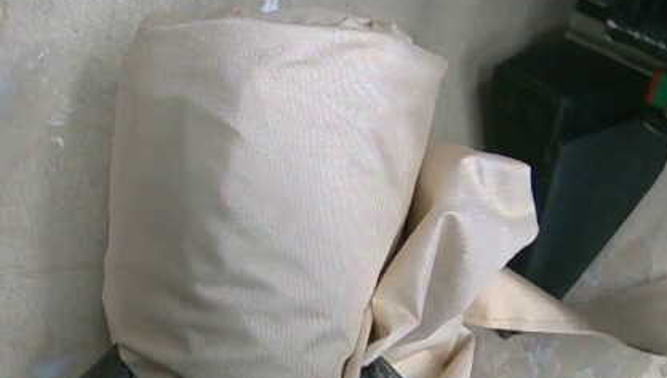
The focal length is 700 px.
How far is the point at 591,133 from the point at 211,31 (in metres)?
0.104

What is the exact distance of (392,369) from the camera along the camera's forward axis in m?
0.128

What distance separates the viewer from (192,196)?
0.342 feet

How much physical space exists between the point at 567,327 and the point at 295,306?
4.83 inches

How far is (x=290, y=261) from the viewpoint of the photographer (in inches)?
4.21

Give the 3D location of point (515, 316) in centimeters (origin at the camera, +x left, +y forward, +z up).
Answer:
(-4.8, 19.0, -3.4)

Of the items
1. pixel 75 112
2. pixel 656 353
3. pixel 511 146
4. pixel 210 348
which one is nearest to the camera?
pixel 210 348

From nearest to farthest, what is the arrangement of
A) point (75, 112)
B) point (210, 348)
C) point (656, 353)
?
point (210, 348), point (75, 112), point (656, 353)

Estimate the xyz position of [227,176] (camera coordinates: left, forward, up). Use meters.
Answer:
(0.016, 0.103, 0.002)

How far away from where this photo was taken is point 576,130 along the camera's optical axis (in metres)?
0.171

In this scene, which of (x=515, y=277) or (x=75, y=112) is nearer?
(x=75, y=112)

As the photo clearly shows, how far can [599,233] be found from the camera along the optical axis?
7.87 inches

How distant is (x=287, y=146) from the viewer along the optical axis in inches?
4.17

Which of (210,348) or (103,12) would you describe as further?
(103,12)

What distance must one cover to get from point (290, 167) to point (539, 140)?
0.089m

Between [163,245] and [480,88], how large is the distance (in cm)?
11.5

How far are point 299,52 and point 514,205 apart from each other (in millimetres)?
49

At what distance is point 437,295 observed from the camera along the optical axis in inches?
4.94

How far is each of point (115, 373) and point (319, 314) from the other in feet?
0.121

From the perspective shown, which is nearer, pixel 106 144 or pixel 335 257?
pixel 335 257

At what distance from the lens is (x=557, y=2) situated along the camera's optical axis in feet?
0.665

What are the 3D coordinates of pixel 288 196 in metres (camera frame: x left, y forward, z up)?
(0.007, 0.106, -0.001)

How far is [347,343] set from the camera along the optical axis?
0.113 metres
